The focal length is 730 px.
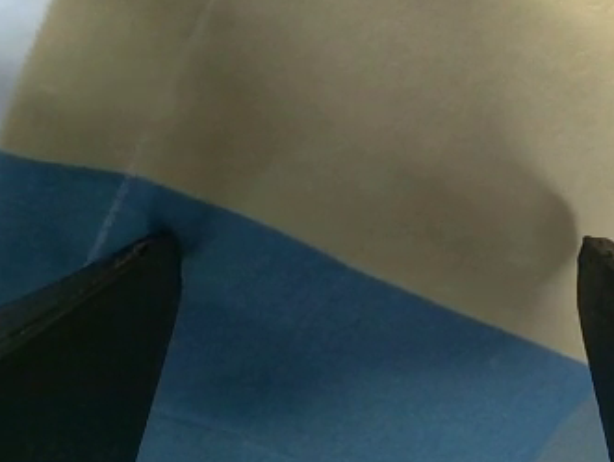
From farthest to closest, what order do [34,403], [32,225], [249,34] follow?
1. [32,225]
2. [249,34]
3. [34,403]

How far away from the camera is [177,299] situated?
0.519ft

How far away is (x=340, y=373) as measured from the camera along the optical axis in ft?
0.569

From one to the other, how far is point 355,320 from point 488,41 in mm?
69

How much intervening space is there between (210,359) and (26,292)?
41mm

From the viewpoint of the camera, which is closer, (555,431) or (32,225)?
(32,225)

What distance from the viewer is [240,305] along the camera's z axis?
0.162 metres

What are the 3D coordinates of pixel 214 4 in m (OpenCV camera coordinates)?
(-0.016, -0.040, 0.128)

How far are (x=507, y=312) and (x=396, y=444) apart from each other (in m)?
0.048

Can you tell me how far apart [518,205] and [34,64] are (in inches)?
3.83

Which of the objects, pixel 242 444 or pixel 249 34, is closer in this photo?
pixel 249 34

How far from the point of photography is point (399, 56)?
133mm

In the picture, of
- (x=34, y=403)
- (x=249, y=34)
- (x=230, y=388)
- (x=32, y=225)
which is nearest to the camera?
(x=34, y=403)

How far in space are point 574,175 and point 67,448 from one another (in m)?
0.105

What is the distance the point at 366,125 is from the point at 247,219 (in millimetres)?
31

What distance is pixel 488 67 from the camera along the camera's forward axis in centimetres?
13.4

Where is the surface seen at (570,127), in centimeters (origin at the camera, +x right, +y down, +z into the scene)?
(5.3, -2.1, 14.1)

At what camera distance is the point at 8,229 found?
0.496 ft

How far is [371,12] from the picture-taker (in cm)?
12.9

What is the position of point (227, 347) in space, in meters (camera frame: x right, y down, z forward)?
(-0.017, 0.026, 0.169)

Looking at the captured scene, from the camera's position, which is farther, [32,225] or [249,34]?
[32,225]

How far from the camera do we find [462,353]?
171 millimetres

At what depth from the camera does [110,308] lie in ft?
0.404
